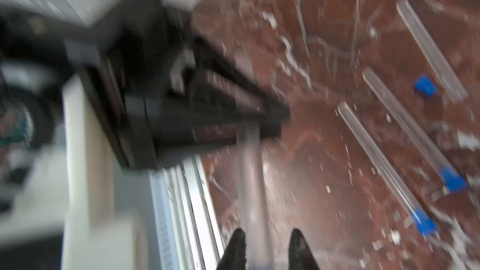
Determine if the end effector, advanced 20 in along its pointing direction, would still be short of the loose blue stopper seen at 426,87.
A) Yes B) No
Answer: B
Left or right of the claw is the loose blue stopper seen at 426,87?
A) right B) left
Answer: A
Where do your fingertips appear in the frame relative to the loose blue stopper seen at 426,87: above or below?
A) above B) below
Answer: B
